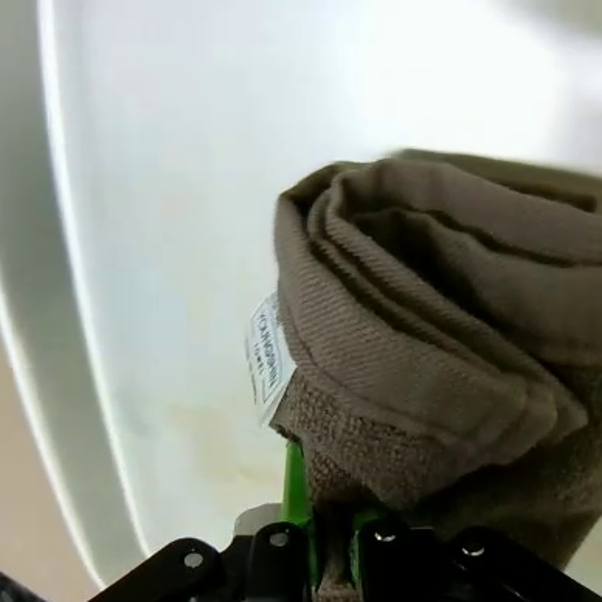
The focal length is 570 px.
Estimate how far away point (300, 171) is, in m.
0.13
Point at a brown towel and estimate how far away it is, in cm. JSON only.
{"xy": [470, 317], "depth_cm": 10.7}
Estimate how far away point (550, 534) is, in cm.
12.2
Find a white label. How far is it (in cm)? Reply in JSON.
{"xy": [270, 363], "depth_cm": 12.4}
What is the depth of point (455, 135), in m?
0.12
